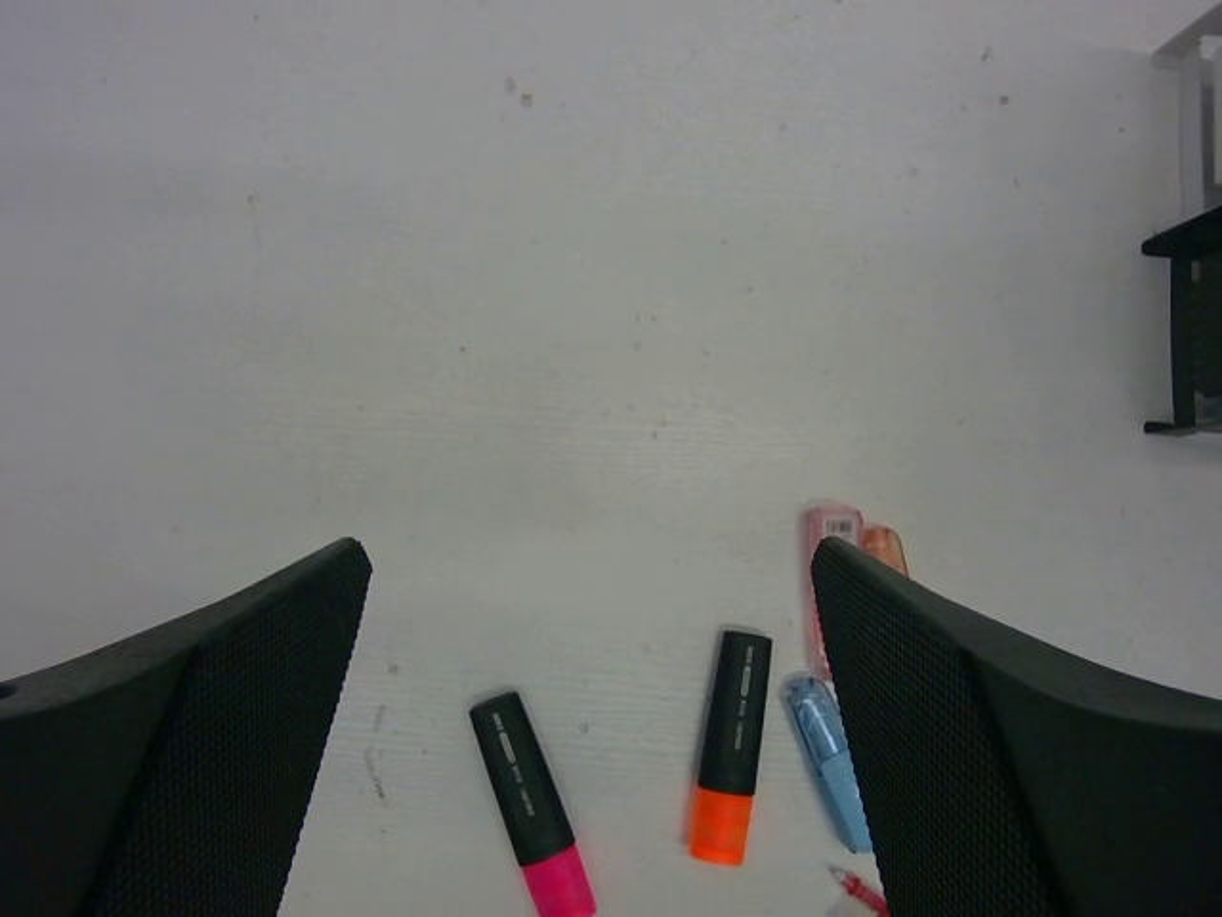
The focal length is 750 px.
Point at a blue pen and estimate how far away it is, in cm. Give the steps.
Location: (812, 705)
Opposite edges: (803, 677), (861, 851)
Span in the image = sqrt((861 - 803)^2 + (851 - 677)^2) = 183 px
True span ≈ 8.5 cm
Distance = focal length * true span / span in the image = 750 * 8.5 / 183 = 34.8 cm
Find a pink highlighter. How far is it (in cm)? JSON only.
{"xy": [833, 520], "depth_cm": 36.1}
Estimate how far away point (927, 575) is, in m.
0.38
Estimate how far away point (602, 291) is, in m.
0.37
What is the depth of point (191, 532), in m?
0.34
